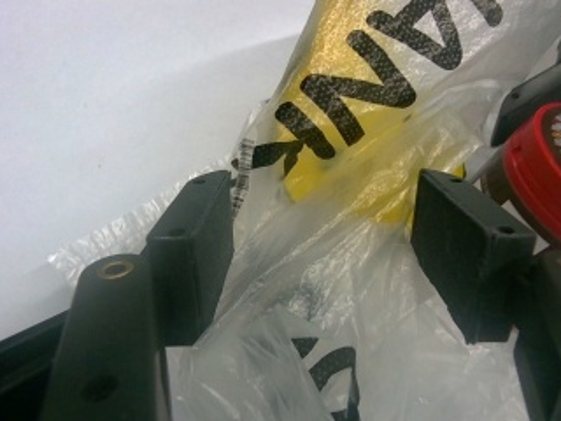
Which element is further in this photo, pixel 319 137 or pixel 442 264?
pixel 319 137

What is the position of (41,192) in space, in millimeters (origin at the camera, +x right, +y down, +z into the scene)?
(-94, -7, 153)

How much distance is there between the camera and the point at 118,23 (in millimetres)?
230

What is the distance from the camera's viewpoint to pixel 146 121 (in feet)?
0.616

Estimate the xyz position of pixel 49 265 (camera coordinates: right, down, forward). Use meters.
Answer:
(-0.081, 0.019, 0.137)

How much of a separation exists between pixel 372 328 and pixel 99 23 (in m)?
0.224

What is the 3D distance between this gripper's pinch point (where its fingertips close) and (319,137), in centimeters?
2.9

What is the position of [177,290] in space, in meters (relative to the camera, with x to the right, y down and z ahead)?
(-0.021, 0.017, 0.081)

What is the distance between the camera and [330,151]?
138 mm

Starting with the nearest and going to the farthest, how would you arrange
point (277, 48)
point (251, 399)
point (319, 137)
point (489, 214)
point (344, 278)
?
point (489, 214) → point (251, 399) → point (319, 137) → point (344, 278) → point (277, 48)

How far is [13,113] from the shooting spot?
0.568ft

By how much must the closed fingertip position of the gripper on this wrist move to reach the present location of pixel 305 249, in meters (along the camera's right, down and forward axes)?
(-0.001, 0.019, 0.036)

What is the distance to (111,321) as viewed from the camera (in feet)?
0.208

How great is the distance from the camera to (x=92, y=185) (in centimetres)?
16.0

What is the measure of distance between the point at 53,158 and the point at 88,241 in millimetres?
44

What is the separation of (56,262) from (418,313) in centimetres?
14.1

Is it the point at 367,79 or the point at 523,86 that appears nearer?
the point at 367,79

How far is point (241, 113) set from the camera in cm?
20.8

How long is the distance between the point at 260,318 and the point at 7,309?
8.1cm

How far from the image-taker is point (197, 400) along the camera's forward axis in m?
0.105

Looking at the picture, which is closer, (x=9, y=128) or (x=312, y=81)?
(x=312, y=81)

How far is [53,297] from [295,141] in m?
0.097

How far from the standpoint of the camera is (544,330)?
6.5 centimetres

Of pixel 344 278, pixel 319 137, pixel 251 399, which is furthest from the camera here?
pixel 344 278

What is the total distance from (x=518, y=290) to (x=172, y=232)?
0.072m

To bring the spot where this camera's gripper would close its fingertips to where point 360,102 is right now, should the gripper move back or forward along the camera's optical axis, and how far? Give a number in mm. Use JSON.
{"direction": "forward", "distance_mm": 21}

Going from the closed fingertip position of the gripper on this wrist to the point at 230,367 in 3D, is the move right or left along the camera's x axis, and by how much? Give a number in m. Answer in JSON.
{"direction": "left", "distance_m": 0.025}
